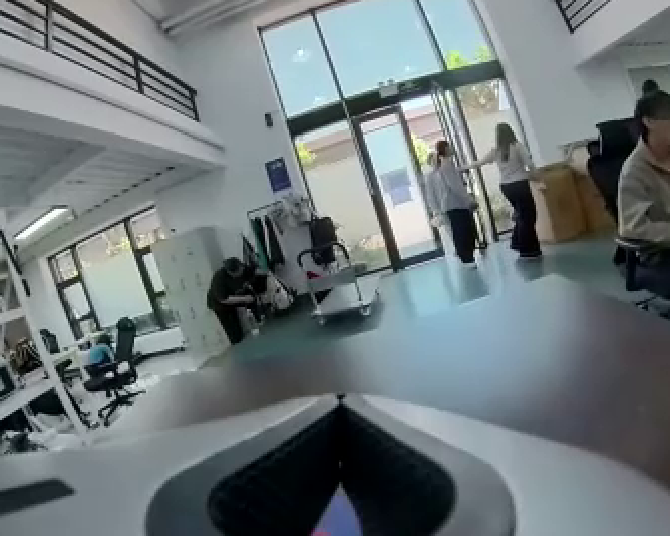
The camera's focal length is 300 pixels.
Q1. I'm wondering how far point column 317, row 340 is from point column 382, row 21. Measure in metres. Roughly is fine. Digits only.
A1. 5.1

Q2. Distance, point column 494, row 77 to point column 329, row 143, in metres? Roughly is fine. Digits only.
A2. 3.0

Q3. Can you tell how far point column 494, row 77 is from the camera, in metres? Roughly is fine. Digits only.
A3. 4.1

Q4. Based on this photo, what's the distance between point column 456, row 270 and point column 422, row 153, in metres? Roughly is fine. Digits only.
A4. 2.0

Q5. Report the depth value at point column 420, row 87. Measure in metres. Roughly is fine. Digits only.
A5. 4.3

